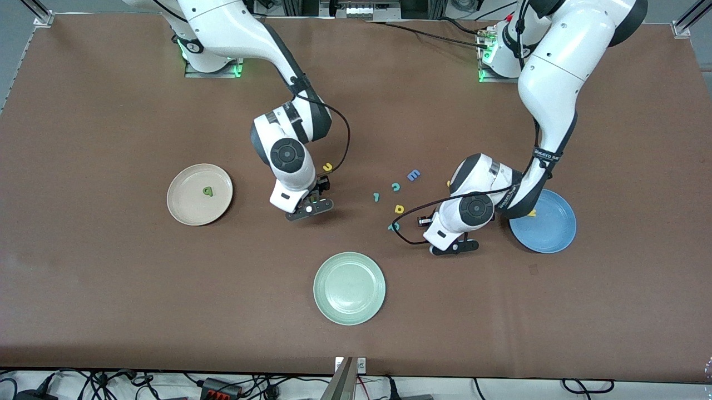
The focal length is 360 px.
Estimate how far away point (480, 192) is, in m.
0.725
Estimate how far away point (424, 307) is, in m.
1.018
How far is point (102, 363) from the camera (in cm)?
96.4
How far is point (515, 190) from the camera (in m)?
0.759
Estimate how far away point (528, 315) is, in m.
1.008
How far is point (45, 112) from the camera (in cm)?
121.9
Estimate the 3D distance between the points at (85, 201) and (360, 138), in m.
0.875
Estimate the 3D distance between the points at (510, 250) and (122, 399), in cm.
113.6
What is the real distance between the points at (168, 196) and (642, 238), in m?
1.430
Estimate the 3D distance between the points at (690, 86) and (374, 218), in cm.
119.4
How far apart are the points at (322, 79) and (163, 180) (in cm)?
61.7
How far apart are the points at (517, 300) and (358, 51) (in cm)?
96.5
